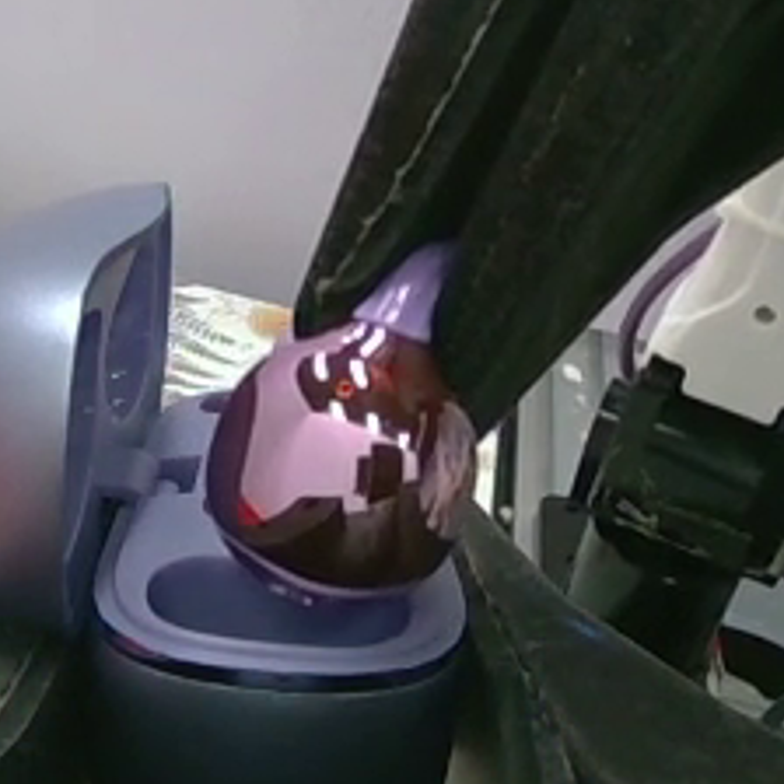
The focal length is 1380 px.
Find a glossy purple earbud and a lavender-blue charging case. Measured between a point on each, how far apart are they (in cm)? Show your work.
Glossy purple earbud: pixel (341, 467), depth: about 9.1 cm
Lavender-blue charging case: pixel (271, 733), depth: about 8.9 cm
Difference in the image plane: about 1.8 cm
Depth difference = 9.1 - 8.9 = 0.2 cm
Distance = sqrt(difference in the image plane^2 + depth difference^2) = sqrt(1.8^2 + 0.2^2) = 1.8 cm
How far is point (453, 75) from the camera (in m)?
0.090
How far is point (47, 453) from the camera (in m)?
0.088
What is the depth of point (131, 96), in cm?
78.3
